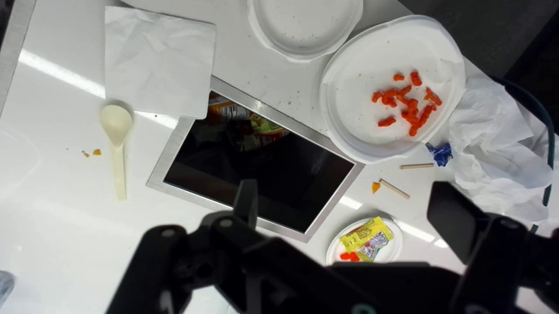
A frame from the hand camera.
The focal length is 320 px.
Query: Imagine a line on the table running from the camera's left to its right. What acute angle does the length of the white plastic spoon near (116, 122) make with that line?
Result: 75°.
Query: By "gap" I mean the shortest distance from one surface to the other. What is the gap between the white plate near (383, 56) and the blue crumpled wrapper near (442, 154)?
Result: 0.021 m.
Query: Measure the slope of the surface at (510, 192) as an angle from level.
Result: 17°.
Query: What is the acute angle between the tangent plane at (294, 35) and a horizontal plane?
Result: 5°.
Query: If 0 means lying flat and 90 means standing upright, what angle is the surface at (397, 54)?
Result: 7°.
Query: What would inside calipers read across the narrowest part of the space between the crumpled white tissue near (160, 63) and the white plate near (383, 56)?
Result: 0.144 m.
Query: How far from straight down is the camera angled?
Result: 30°.
